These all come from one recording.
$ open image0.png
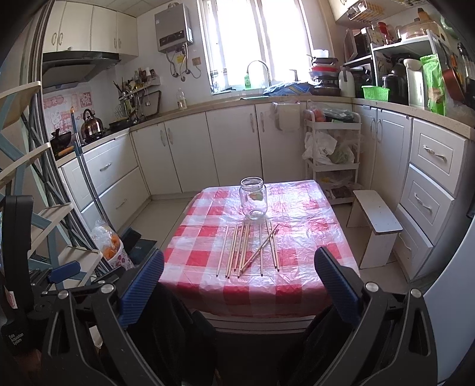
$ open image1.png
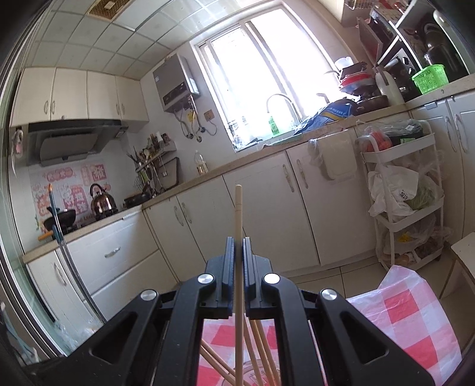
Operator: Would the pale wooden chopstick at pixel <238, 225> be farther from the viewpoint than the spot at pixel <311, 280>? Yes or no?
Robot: no
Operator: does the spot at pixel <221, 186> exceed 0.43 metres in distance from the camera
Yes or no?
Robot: yes
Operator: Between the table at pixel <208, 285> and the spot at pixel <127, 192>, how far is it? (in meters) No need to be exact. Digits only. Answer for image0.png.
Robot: 1.4
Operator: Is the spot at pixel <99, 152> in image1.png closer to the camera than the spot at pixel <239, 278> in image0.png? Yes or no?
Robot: no
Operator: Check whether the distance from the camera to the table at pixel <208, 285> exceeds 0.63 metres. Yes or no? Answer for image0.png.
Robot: no
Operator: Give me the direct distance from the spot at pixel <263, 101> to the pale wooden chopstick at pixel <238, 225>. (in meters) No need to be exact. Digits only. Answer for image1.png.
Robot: 1.6
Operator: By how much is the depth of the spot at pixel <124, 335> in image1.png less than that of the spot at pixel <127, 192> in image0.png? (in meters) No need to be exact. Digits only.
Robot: 1.3
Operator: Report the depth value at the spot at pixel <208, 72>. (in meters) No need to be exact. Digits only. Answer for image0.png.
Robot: 1.5
